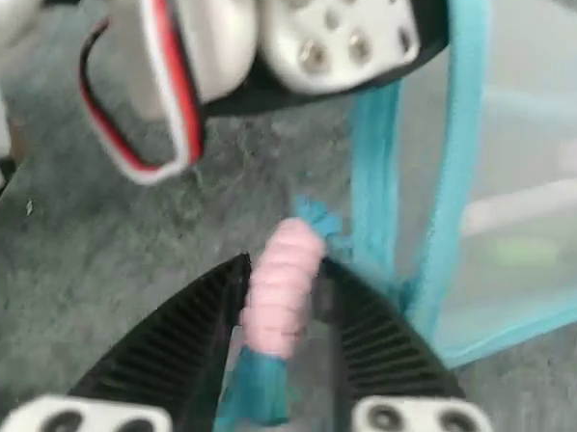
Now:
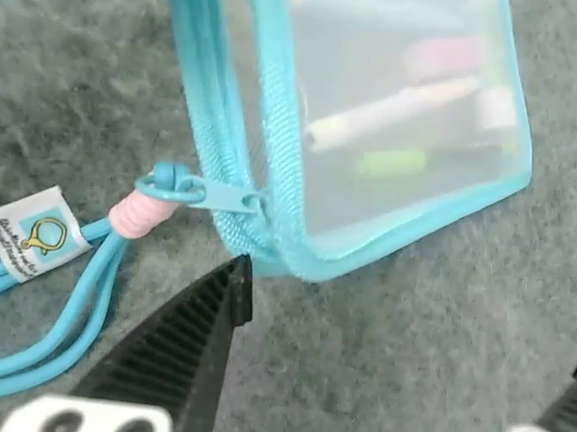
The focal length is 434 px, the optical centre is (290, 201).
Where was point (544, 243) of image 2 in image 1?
out of view
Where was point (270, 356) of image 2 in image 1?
hidden
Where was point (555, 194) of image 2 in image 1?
out of view
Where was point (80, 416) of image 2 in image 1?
on the gripper
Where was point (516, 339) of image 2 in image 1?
out of view
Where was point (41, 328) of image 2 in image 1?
hidden
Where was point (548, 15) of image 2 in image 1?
out of view
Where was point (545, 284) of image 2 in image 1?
out of view
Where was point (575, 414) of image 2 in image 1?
on the gripper
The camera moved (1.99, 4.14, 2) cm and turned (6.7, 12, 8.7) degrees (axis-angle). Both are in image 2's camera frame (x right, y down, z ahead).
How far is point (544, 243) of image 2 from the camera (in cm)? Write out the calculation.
Match in image 1: out of view, so can't triangulate
Depth ≈ 26.4 cm
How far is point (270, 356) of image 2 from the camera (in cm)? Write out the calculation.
Match in image 1: hidden, so can't triangulate
Depth ≈ 19.3 cm
